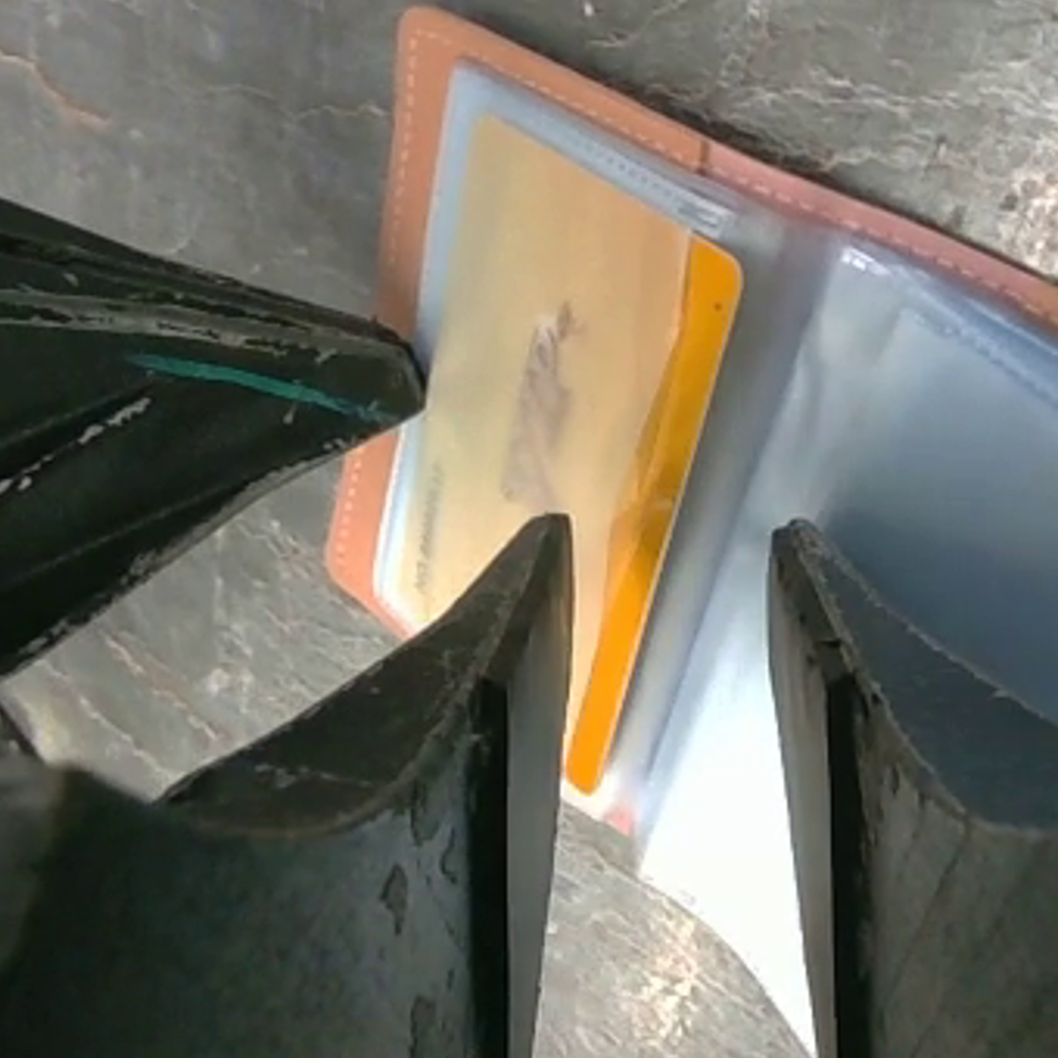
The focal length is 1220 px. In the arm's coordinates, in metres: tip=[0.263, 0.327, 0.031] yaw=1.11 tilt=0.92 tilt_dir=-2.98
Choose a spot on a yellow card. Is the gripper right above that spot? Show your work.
Yellow card: pixel (589, 312)
Spot straight below the gripper: (726, 524)
Error right in the picture ≈ -0.019 m
Error up in the picture ≈ 0.027 m
Picture right, in the arm's axes = (cos(yaw), sin(yaw)) = (cos(1.11), sin(1.11)) = (0.445, 0.896)
Picture up, in the arm's axes = (-sin(yaw), cos(yaw)) = (-0.896, 0.445)
Move = error right * picture right + error up * picture up = -0.019 * (0.445, 0.896) + 0.027 * (-0.896, 0.445) = (-0.033, -0.005) m
Goal = tip + move = (0.263, 0.327) + (-0.033, -0.005) = (0.230, 0.322) m
Length of the move = sqrt((-0.033)^2 + (-0.005)^2) = 0.033 m
Lined up (within 0.02 m)? 0.033 >= 0.02, so no
